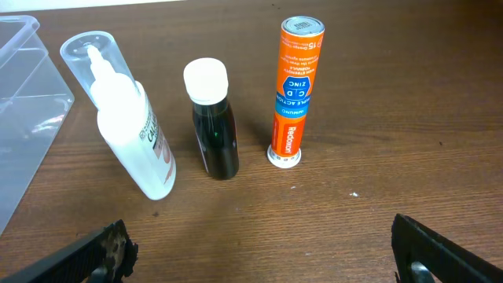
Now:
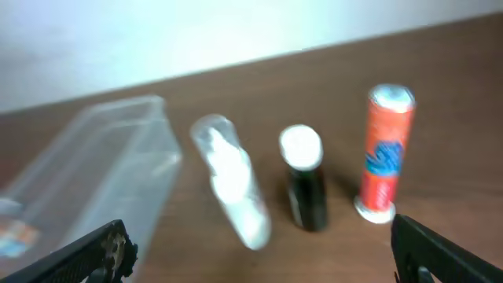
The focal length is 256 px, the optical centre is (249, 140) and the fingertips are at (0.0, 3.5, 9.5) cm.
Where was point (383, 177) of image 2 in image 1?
[292, 118]
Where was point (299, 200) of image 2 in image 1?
[205, 143]
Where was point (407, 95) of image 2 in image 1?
[318, 25]
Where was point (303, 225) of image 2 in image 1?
[210, 171]
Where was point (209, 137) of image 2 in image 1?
[86, 58]
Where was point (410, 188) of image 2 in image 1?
[317, 134]
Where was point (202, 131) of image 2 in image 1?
[76, 49]
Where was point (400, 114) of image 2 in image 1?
[309, 44]
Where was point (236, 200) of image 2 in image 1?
[128, 141]
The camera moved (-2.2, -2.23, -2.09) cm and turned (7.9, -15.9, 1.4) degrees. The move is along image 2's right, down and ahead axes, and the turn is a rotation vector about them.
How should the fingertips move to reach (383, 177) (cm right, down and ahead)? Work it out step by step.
Match in image 1: (292, 118)
Lens distortion: small
Corrected for the turn = (292, 118) rotated by (-7.9, 15.9, -1.4) degrees = (370, 151)
Parallax in y = 151 - 177 = -26 px
Pixels from centre = 151 - 140 = 11 px
Depth = (focal length · move down - pixels from centre · move ahead) / parallax = (256 · (-2.23) - 11 · (-2.09)) / (-26) = (-570.88 - (-22.99)) / (-26) = -547.89 / (-26) = 21.1 cm
Right of the camera ≈ 11.2 cm
Down from the camera ≈ 3.1 cm
From the fingertips = (right, down, depth) - fingertips = (11.2, 3.1, 21.1) - (0.0, 3.5, 9.5) = (11.2, -0.4, 11.6) cm
If I closed now, would that point be between the fingertips? no
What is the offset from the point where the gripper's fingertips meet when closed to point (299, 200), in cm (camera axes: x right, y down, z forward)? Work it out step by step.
Match in image 1: (205, 143)
Lens distortion: small
Corrected for the turn = (205, 143) rotated by (-7.9, 15.9, -1.4) degrees = (277, 179)
Parallax in x = 277 - 299 = -22 px
Pixels from centre = 277 - 249 = 28 px
Depth = (focal length · move right - pixels from centre · move ahead) / parallax = (256 · (-2.2) - 28 · (-2.09)) / (-22) = (-563.2 - (-58.52)) / (-22) = -504.68 / (-22) = 22.9 cm
Right of the camera = (x - centre x) · depth / focal length = (299 - 249) · 22.9 / 256 = 4.5 cm
Down from the camera = (y - centre y) · depth / focal length = (200 - 140) · 22.9 / 256 = 5.4 cm
From the fingertips = (right, down, depth) - fingertips = (4.5, 5.4, 22.9) - (0.0, 3.5, 9.5) = (4.5, 1.9, 13.4) cm
If I closed now, would that point be between the fingertips? no
